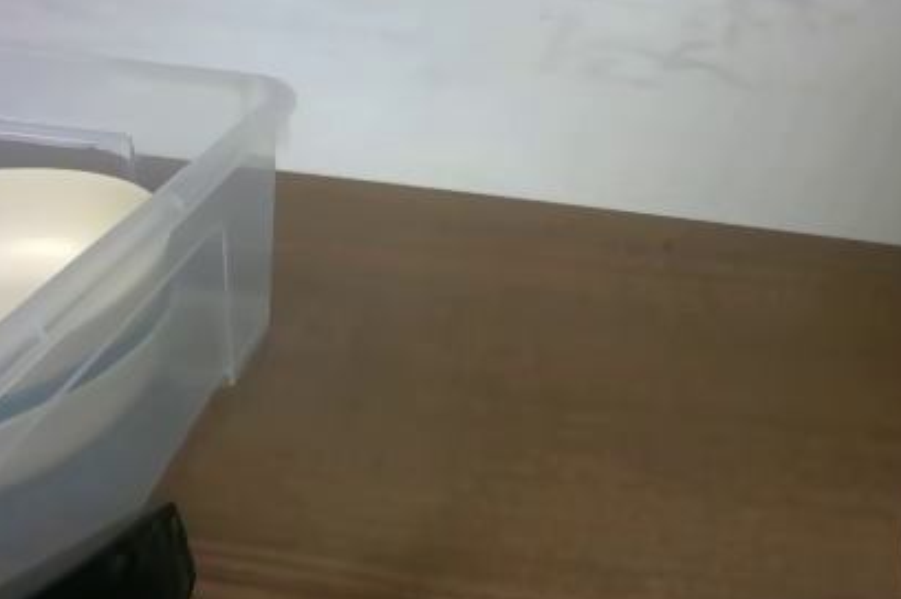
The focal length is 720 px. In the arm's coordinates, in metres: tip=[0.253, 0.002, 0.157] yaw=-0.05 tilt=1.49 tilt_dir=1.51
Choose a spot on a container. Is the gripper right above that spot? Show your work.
Container: pixel (23, 448)
Where the gripper would land: below the picture
Offset right in the picture ≈ -0.143 m
Offset up in the picture ≈ 0.093 m
Picture right, in the arm's axes = (cos(yaw), sin(yaw)) = (cos(-0.05), sin(-0.05)) = (0.999, -0.050)
Picture up, in the arm's axes = (-sin(yaw), cos(yaw)) = (0.050, 0.999)
Move = offset right × picture right + offset up × picture up = -0.143 × (0.999, -0.050) + 0.093 × (0.050, 0.999) = (-0.138, 0.100) m
New position = tip + move = (0.253, 0.002) + (-0.138, 0.100) = (0.115, 0.102) m
Length of the move = √((-0.138)² + 0.100²) = 0.170 m
Lined up (within 0.02 m)? 0.170 ≥ 0.02, so no
